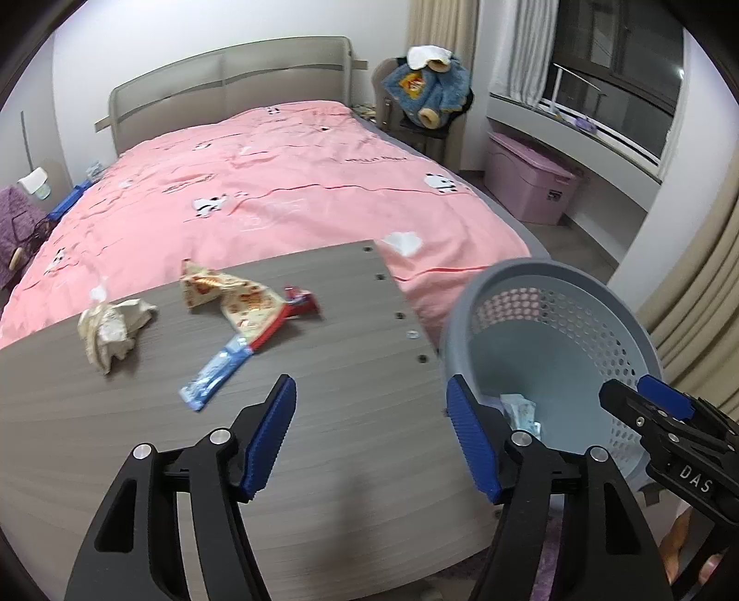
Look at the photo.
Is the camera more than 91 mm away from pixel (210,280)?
Yes
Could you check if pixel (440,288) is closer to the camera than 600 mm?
Yes
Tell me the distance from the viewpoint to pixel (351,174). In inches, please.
Roughly 23.2 in
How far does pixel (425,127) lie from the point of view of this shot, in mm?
Roughly 1211 mm
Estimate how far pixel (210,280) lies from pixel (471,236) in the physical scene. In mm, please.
Roughly 455 mm
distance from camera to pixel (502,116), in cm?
Roughly 152.9 cm
